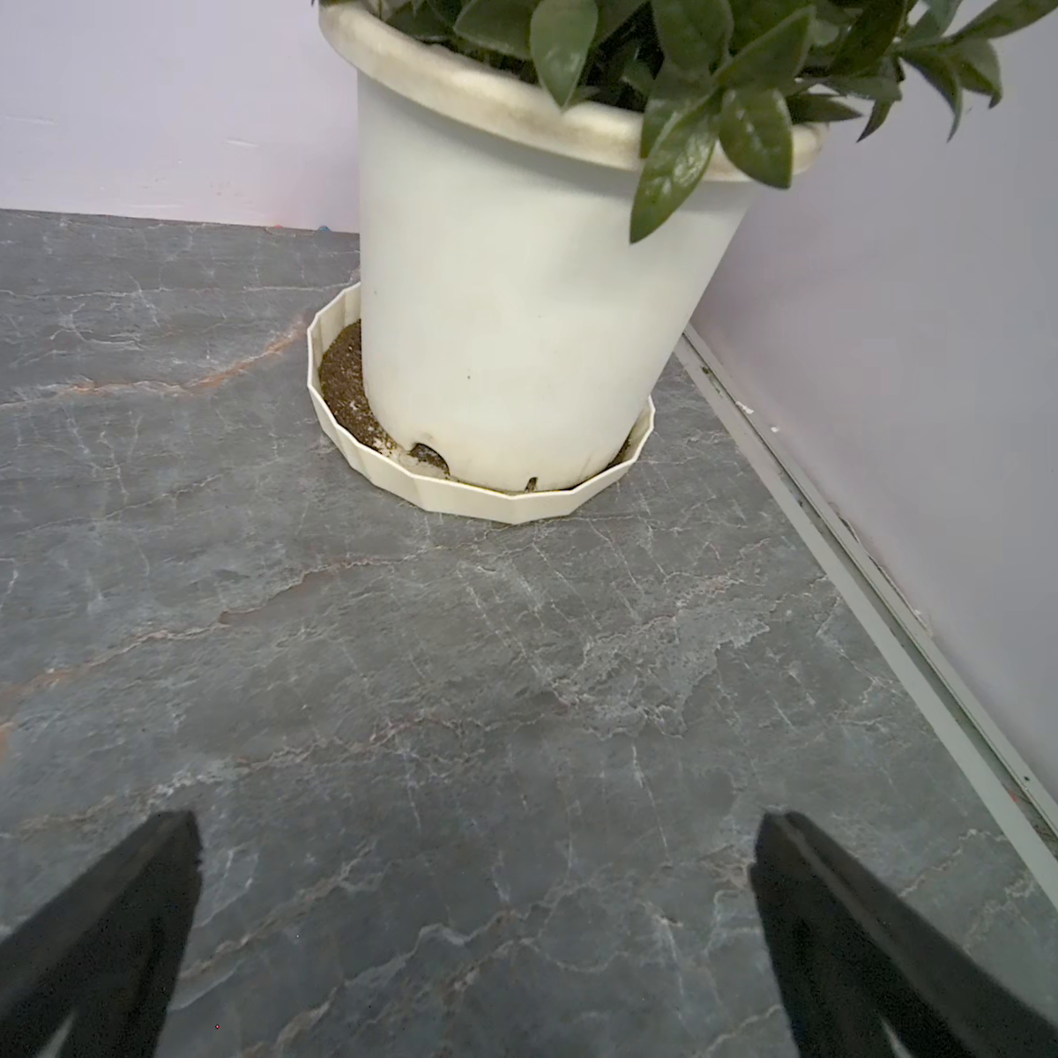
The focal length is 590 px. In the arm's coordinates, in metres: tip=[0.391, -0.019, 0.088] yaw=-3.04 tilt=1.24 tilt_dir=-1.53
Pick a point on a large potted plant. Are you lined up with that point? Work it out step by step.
Large potted plant: pixel (517, 167)
Where the gripper would land if lowered vertically: (428, 953)
Offset right in the image ~ 0.001 m
Offset up in the image ~ 0.133 m
Image right, in the arm's axes = (cos(yaw), sin(yaw)) = (cos(-3.04), sin(-3.04)) = (-0.995, -0.101)
Image up, in the arm's axes = (-sin(yaw), cos(yaw)) = (0.101, -0.995)
Move = offset right * image right + offset up * image up = 0.001 * (-0.995, -0.101) + 0.133 * (0.101, -0.995) = (0.012, -0.132) m
New position = tip + move = (0.391, -0.019) + (0.012, -0.132) = (0.403, -0.151) m
Distance to move = sqrt(0.012**2 + (-0.132)**2) = 0.133 m
Lined up (within 0.02 m)? 0.133 >= 0.02, so no
